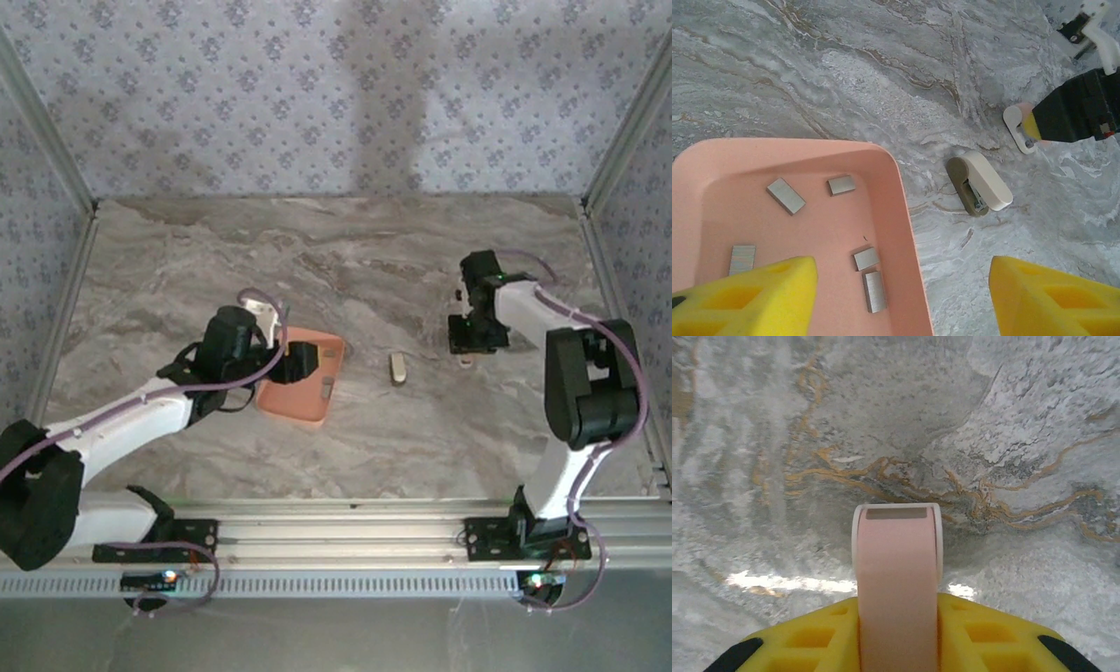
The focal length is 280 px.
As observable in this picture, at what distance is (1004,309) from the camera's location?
8.1cm

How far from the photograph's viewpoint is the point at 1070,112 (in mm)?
281

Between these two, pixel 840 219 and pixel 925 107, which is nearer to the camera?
pixel 840 219

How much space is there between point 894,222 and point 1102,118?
219mm

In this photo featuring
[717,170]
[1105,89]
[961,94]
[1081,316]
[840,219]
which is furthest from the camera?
[961,94]

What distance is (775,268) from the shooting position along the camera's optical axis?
0.262 feet

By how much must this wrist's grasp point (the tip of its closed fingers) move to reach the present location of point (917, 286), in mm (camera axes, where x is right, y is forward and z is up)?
(11, 85, -42)

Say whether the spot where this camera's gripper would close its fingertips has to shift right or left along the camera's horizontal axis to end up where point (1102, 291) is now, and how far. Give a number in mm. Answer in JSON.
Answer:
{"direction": "right", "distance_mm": 47}

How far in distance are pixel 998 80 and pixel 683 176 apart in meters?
0.384

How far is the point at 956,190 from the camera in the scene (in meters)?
0.279

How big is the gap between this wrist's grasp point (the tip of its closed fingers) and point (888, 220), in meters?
0.113

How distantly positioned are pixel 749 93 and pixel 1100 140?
56.5 cm

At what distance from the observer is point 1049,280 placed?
2.78 inches

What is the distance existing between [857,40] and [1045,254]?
12.46 inches

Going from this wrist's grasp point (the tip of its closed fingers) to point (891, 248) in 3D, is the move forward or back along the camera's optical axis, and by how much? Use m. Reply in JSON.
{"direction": "forward", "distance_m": 0.108}

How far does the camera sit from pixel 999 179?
0.260 metres

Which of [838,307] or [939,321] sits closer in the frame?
[838,307]

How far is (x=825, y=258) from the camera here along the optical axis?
0.194 m

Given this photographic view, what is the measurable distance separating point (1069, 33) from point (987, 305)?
27.6cm

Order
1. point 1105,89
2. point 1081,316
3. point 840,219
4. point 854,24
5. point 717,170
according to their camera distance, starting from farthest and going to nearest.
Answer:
point 854,24, point 1105,89, point 840,219, point 717,170, point 1081,316

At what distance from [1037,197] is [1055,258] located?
73mm

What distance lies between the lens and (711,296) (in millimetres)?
65

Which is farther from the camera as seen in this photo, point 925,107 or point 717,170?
point 925,107

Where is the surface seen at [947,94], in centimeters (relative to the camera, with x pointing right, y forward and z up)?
(5.7, 32.6, 8.7)

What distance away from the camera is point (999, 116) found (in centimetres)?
36.4

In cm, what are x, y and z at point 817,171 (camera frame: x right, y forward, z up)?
(-6.2, 20.9, -0.2)

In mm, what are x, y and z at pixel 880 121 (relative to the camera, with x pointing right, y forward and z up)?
(-18, 263, 44)
